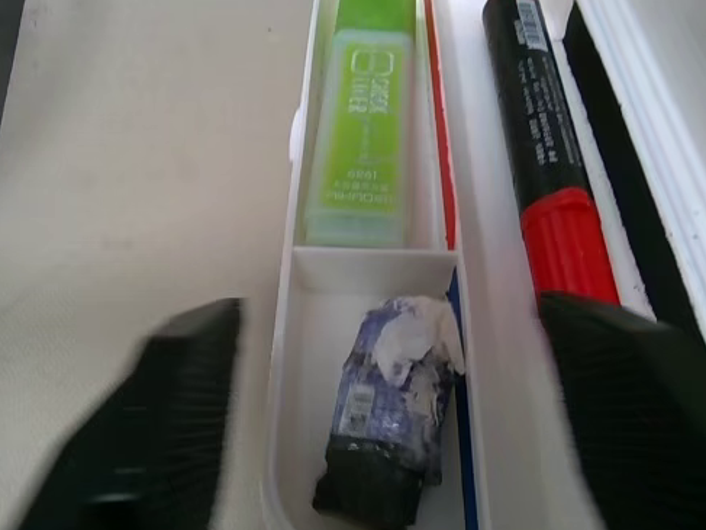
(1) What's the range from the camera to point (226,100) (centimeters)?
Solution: 17.8 cm
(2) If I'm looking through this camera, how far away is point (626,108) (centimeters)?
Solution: 16.0 cm
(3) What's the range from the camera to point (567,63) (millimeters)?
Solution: 187 mm
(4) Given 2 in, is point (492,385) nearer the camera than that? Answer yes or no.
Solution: No
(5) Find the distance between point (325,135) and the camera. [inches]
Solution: 6.0 in
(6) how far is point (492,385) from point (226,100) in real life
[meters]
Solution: 0.117 m
